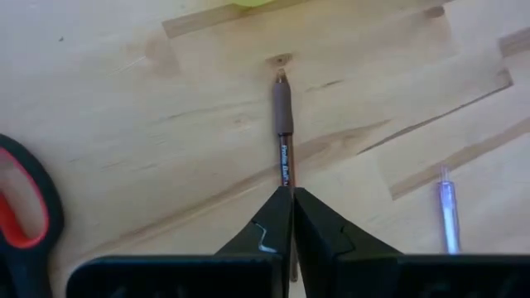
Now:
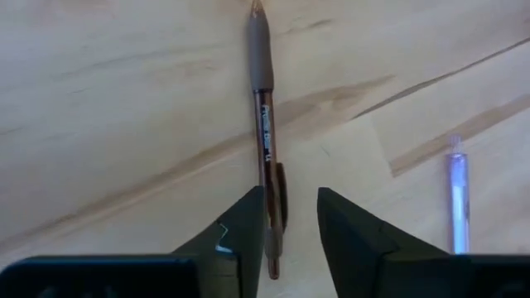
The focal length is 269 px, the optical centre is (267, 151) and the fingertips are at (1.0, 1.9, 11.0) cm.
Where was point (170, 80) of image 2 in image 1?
[218, 128]
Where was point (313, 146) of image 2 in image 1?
[327, 175]
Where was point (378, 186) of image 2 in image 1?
[381, 208]
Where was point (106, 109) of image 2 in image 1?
[173, 149]
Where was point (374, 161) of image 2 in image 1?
[377, 187]
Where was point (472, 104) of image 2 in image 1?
[458, 140]
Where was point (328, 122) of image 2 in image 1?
[339, 156]
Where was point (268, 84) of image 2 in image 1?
[289, 130]
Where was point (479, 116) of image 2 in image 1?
[465, 149]
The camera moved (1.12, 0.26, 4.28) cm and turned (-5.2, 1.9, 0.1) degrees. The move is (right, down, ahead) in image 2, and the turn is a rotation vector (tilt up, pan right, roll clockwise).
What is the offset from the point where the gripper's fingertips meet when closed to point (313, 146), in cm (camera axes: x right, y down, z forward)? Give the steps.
In image 1: (327, 175)
Lens distortion: small
With the camera's turn undone = (327, 175) rotated by (5.2, -1.9, -0.1) degrees = (317, 150)
Disparity in x = 317 - 313 = 4 px, too small to triangulate
Estimated depth ≈ 14.9 cm
Right of the camera = (x - centre x) * depth / focal length = (313 - 267) * 14.9 / 269 = 2.5 cm
Down from the camera = (y - centre y) * depth / focal length = (146 - 151) * 14.9 / 269 = -0.3 cm
Offset = (right, down, depth) - fingertips = (2.5, -0.3, 14.9) - (1.0, 1.9, 11.0) = (1.5, -2.2, 3.9) cm
Would closing now pinch that exact spot? no
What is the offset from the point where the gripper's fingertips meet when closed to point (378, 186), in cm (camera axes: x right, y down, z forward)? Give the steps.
In image 1: (381, 208)
Lens distortion: small
With the camera's turn undone = (381, 208) rotated by (5.2, -1.9, -0.1) degrees = (369, 182)
Disparity in x = 369 - 378 = -9 px, too small to triangulate
Estimated depth ≈ 16.1 cm
Right of the camera = (x - centre x) * depth / focal length = (378 - 267) * 16.1 / 269 = 6.6 cm
Down from the camera = (y - centre y) * depth / focal length = (186 - 151) * 16.1 / 269 = 2.1 cm
Offset = (right, down, depth) - fingertips = (6.6, 2.1, 16.1) - (1.0, 1.9, 11.0) = (5.6, 0.2, 5.1) cm
Would closing now pinch that exact spot? no
